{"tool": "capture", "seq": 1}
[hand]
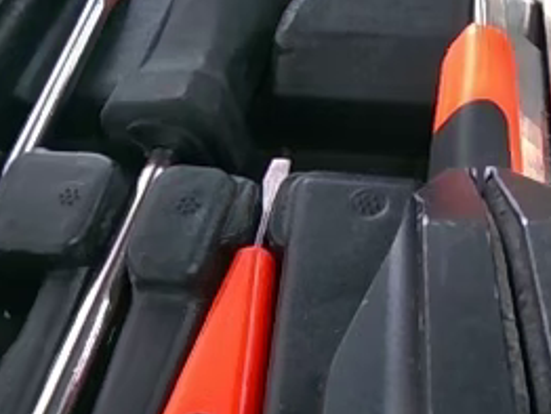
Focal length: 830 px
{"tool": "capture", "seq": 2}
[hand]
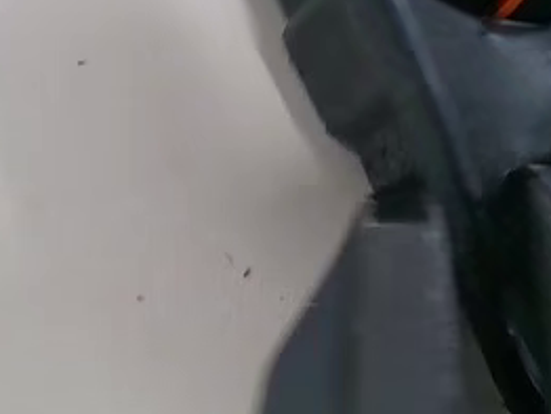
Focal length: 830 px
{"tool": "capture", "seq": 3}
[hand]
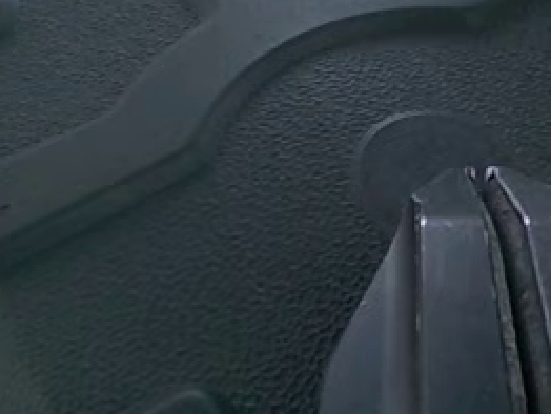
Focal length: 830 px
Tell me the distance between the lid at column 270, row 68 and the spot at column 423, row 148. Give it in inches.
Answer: 1.2 inches.
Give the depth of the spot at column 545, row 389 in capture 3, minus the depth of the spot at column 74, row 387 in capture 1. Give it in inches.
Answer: -2.1 inches.
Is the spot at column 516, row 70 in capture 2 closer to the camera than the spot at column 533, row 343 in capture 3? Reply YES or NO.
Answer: NO.
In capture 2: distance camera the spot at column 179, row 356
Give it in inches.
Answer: 4.3 inches.
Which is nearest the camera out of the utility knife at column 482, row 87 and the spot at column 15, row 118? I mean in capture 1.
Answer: The utility knife at column 482, row 87.
